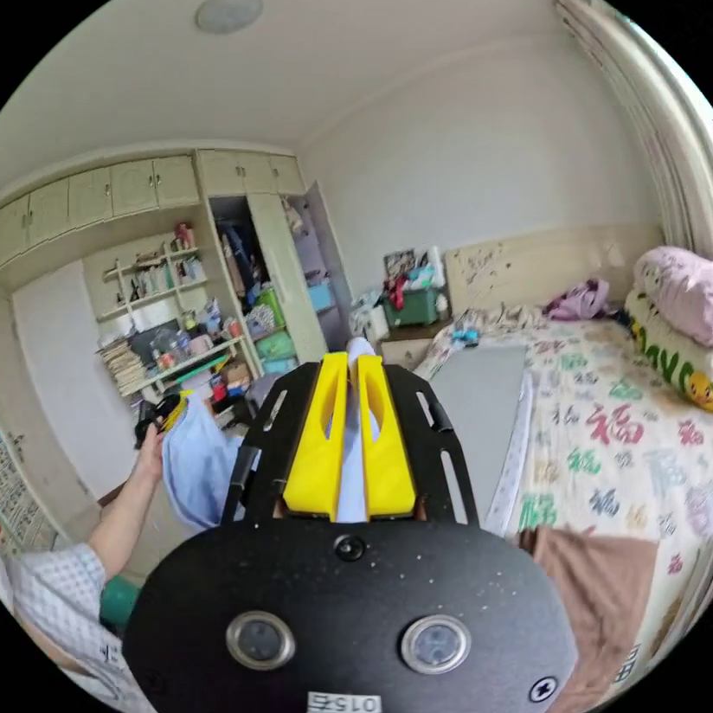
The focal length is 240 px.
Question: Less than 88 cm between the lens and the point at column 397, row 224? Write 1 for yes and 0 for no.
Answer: 0

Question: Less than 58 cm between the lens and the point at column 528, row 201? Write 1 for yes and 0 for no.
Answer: 0

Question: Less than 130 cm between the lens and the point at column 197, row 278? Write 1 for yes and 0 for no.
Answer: 0

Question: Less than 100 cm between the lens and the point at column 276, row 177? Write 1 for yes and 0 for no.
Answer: 0

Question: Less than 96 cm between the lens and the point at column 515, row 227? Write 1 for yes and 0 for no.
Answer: 0

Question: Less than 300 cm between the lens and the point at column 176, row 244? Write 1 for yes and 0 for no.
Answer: 1

